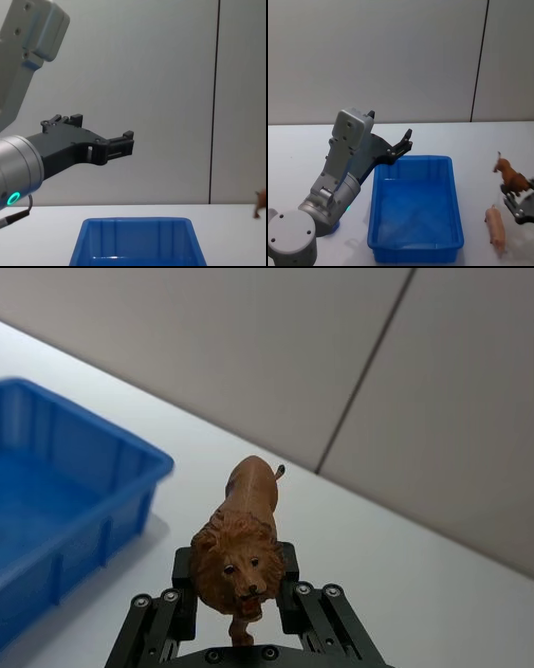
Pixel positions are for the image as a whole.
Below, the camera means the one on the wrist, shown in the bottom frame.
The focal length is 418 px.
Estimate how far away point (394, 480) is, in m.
0.501
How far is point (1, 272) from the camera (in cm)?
64.4
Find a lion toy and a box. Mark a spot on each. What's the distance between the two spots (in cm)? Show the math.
Lion toy: pixel (243, 540), depth ≈ 14.6 cm
Box: pixel (45, 517), depth ≈ 33.7 cm
Difference across the image ≈ 15.2 cm
Depth difference = 33.7 − 14.6 = 19.1 cm
Total distance = √(difference across the image² + depth difference²) = √(15.2² + 19.1²) = 24.4 cm
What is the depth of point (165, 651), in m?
0.124
